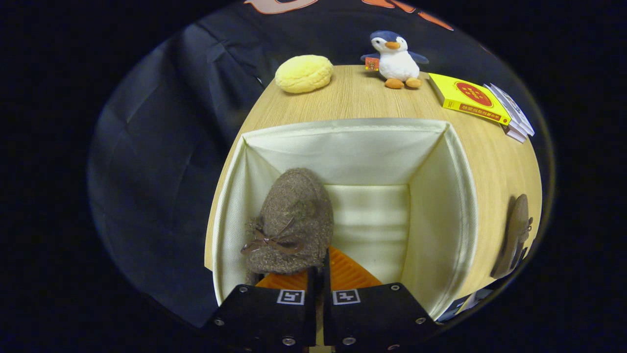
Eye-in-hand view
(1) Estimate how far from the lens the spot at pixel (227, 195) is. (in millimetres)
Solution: About 142 mm.
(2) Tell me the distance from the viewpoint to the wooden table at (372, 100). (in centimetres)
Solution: About 35.0 cm.
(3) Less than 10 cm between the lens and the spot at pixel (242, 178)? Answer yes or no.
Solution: No.
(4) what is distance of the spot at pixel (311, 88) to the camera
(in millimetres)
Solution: About 383 mm.
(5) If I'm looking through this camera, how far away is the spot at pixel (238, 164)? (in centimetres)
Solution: About 16.0 cm.
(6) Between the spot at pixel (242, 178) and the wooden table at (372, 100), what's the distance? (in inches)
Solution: About 14.9 in.
